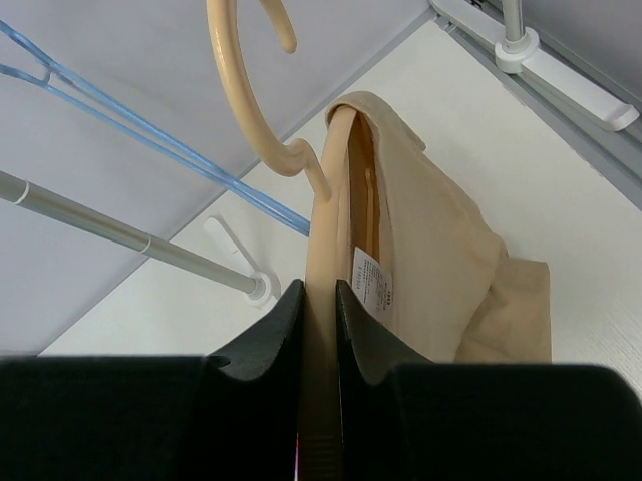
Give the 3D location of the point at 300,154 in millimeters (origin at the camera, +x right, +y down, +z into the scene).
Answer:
(-9, -31, 136)

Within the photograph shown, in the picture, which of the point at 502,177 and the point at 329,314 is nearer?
the point at 329,314

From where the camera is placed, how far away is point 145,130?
0.60 metres

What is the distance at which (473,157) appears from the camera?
538mm

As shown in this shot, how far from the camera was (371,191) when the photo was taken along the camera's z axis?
224 mm

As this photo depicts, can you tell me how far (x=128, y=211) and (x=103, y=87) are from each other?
0.24 metres

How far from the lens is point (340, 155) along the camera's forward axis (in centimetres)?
17.8

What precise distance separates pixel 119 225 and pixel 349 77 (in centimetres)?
46.8

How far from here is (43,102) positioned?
0.50 m

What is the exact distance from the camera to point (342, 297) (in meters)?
0.13

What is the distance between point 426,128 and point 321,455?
55.2 centimetres

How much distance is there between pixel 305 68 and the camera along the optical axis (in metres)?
0.64

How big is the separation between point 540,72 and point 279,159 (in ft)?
1.75

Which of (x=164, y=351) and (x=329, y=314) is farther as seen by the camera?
(x=164, y=351)

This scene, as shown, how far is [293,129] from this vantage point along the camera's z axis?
2.345 feet

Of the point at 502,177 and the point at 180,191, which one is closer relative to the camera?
the point at 502,177

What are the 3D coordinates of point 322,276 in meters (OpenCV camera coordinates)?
(-0.001, 0.012, 0.139)
